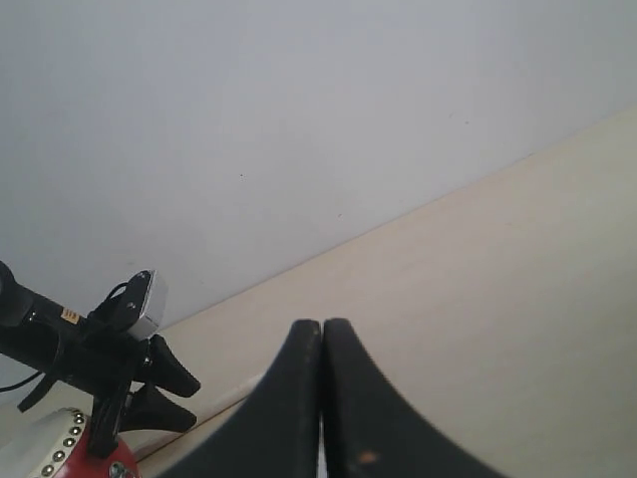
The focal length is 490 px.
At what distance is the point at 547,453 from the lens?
31.3 centimetres

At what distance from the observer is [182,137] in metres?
0.672

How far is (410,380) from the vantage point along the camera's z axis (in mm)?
424

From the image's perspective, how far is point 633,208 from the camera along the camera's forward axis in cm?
46.7

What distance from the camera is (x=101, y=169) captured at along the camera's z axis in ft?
2.290

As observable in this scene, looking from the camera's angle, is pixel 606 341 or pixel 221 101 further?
pixel 221 101

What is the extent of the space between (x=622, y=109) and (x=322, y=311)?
1.516ft

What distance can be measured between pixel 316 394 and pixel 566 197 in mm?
524

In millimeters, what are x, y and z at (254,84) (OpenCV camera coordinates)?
(-83, -200, 635)

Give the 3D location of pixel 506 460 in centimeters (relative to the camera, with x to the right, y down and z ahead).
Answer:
(11.9, 14.0, 32.2)

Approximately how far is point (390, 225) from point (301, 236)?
135 millimetres

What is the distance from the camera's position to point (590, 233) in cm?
46.8

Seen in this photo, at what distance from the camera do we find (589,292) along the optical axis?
40.6 cm

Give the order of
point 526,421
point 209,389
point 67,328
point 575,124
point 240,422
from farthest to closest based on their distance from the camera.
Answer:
point 575,124 → point 209,389 → point 67,328 → point 526,421 → point 240,422

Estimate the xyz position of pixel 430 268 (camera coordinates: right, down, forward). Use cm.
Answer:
(12.5, 3.3, 55.4)

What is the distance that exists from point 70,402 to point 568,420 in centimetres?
67.7

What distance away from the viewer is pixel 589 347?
36.2 centimetres

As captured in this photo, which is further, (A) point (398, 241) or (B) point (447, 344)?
(A) point (398, 241)

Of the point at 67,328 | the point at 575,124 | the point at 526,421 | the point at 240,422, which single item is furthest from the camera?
the point at 575,124

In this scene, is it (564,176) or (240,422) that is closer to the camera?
(240,422)

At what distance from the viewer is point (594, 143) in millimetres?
604

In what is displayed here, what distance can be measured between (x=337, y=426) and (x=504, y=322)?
381mm

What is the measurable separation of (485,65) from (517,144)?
0.116m
